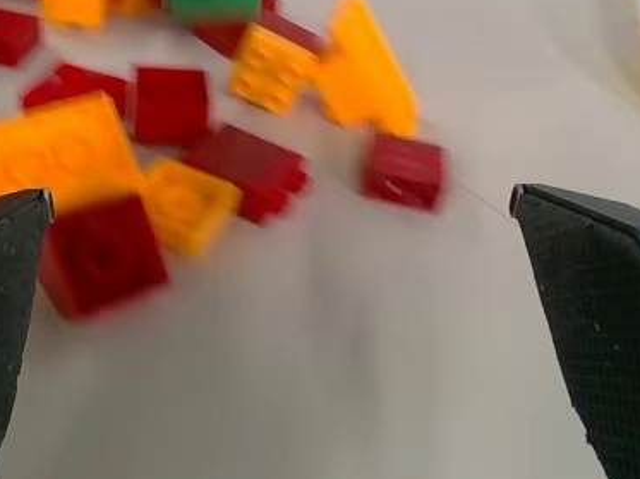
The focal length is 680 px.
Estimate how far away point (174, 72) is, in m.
0.26
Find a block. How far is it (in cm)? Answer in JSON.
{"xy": [102, 260], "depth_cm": 18.2}
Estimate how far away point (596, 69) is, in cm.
40.1
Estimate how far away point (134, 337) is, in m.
0.20
